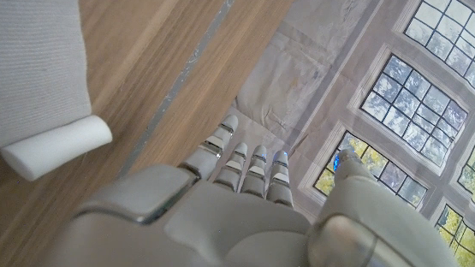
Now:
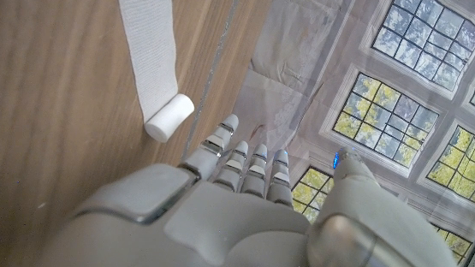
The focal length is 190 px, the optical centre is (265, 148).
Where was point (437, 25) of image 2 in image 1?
[425, 99]
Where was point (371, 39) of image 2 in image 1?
[359, 101]
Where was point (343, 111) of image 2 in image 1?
[326, 168]
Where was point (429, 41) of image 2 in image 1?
[417, 113]
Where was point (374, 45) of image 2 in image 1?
[362, 107]
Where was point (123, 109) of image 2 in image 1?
out of view
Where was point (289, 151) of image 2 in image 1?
hidden
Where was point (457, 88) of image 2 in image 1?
[445, 165]
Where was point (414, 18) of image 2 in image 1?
[403, 89]
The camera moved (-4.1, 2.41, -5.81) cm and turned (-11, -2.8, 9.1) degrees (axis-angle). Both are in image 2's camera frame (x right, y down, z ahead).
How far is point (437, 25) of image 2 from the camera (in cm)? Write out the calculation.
Same point in image 1: (425, 99)
Lens distortion: small, but non-square pixels can throw off triangulation
Depth ≈ 51.5 cm
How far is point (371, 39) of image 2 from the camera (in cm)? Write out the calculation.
Same point in image 1: (359, 101)
Lens distortion: small, but non-square pixels can throw off triangulation
Depth ≈ 51.9 cm
